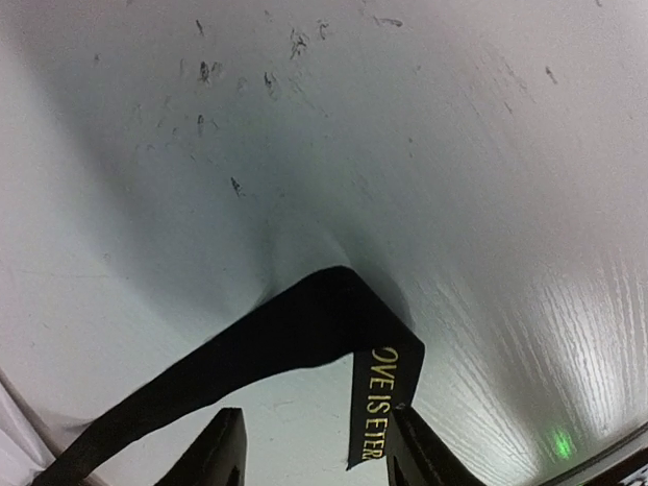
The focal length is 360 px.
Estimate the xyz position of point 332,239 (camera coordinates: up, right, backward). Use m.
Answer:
(0.001, 0.003, -0.105)

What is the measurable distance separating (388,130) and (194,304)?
0.282ft

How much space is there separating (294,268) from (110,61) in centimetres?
8.6

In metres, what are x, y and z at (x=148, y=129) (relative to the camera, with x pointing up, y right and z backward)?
(0.033, -0.051, -0.093)

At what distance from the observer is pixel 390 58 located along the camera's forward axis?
0.081m

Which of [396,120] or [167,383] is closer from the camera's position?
[396,120]

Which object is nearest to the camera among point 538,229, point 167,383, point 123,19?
point 123,19

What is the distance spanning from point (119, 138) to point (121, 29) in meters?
0.033

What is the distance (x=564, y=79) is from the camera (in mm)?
78

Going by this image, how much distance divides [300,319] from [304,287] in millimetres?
13

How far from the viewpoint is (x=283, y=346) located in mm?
125

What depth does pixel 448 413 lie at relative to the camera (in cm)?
14.0

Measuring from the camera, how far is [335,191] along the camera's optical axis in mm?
98

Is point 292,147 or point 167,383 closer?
point 292,147

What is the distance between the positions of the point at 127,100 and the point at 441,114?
88 millimetres

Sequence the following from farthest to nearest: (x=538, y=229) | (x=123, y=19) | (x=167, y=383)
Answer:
(x=167, y=383) → (x=538, y=229) → (x=123, y=19)

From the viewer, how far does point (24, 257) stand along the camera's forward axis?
0.386ft

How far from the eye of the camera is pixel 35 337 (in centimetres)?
14.1

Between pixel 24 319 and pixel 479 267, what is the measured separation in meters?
0.206

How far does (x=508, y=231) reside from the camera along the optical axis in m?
0.100

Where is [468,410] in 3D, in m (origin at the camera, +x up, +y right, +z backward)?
(-0.074, 0.064, -0.139)

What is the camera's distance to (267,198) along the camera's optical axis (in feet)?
0.330

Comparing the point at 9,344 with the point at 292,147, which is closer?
the point at 292,147
